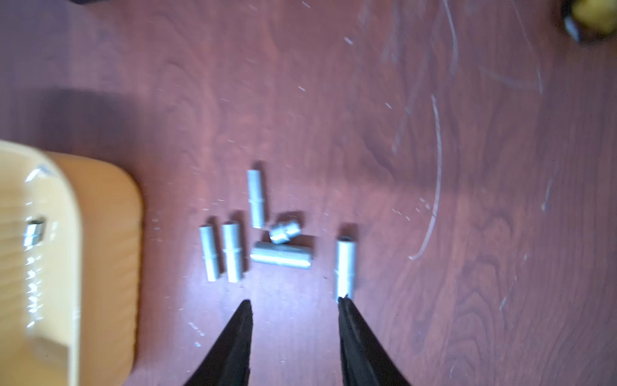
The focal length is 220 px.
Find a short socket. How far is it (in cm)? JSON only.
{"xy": [286, 231], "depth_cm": 17.0}
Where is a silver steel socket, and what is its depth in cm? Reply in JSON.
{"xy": [271, 253], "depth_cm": 17.2}
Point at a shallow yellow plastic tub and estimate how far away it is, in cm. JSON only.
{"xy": [54, 235], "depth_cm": 23.0}
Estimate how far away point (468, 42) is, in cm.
14.6
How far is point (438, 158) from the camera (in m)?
0.157
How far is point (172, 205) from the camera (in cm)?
20.3
